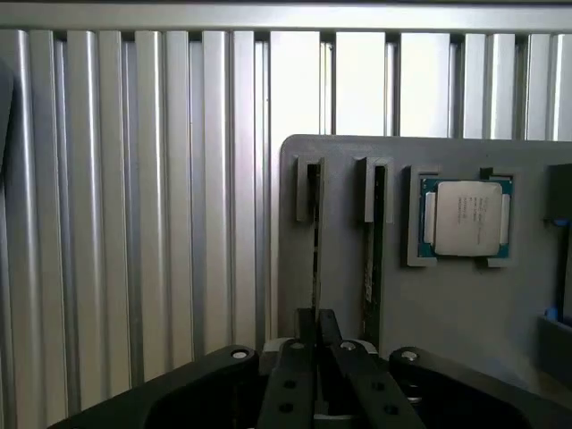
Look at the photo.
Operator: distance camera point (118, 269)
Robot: approximately 0.22 metres
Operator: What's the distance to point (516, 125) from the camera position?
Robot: approximately 0.22 metres
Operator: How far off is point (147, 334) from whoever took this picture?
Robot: approximately 0.22 metres
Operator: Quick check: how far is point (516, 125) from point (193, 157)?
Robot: approximately 0.20 metres
